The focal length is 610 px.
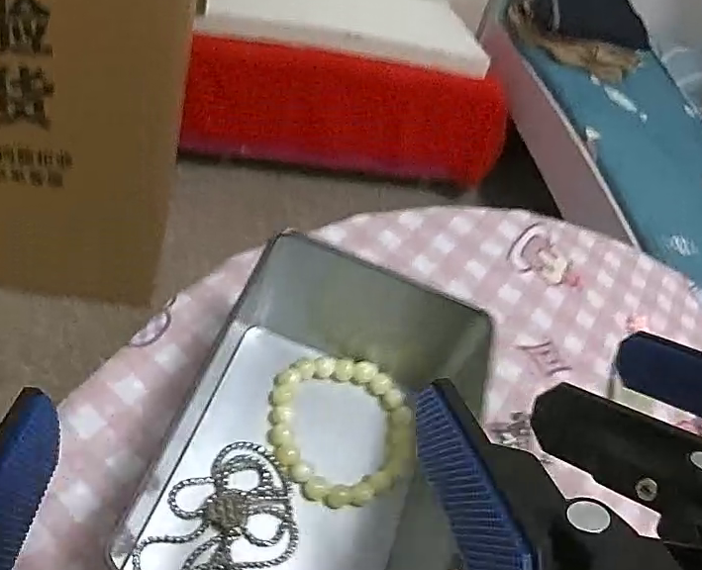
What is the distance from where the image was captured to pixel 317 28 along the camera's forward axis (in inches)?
46.37

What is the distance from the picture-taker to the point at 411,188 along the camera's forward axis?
153.5 cm

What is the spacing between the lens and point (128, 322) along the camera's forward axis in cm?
107.6

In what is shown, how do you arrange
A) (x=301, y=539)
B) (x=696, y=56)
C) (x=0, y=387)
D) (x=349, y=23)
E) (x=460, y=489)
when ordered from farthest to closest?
(x=696, y=56)
(x=349, y=23)
(x=0, y=387)
(x=301, y=539)
(x=460, y=489)

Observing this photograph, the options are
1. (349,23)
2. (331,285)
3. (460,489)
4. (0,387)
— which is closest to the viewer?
(460,489)

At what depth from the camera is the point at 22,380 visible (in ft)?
3.054

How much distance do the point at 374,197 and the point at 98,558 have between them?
1322mm

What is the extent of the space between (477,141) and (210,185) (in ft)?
2.078

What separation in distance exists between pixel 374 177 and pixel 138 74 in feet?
2.759

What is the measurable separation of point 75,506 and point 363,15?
127.8 centimetres

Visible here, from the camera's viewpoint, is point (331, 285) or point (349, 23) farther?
point (349, 23)

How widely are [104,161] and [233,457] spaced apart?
74.1cm

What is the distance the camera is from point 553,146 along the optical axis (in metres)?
1.248

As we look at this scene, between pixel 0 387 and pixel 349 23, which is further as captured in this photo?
pixel 349 23

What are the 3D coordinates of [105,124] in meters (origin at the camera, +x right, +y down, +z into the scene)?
(-0.347, -0.231, 0.803)

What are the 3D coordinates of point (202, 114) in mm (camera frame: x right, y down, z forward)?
(-305, -358, 1219)

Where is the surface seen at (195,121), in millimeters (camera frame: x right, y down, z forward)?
(-323, -347, 1231)

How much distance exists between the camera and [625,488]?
125mm

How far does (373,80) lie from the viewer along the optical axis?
1.228 m

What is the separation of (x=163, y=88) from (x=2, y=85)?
233 mm

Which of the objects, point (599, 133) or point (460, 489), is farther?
point (599, 133)

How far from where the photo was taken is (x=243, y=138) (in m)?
1.286

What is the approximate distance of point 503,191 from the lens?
162.4 cm
